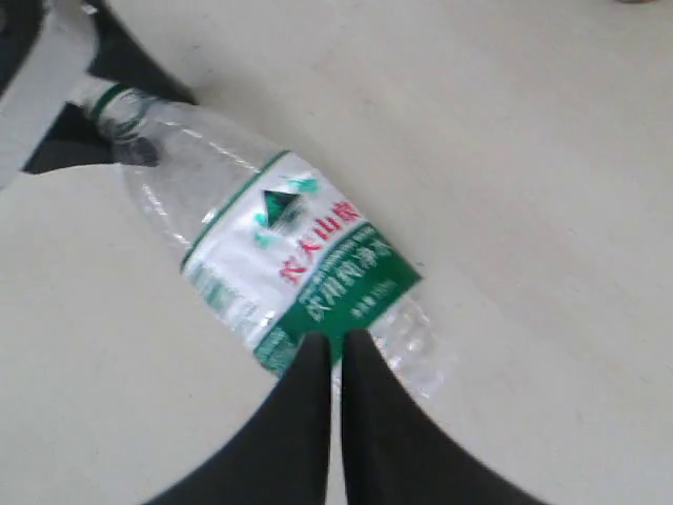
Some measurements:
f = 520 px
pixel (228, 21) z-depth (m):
0.290
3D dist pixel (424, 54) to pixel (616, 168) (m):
0.103
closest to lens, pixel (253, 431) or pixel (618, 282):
pixel (253, 431)
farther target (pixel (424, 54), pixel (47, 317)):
pixel (47, 317)
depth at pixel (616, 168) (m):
0.230
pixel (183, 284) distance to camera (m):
0.296
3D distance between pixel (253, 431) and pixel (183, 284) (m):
0.232
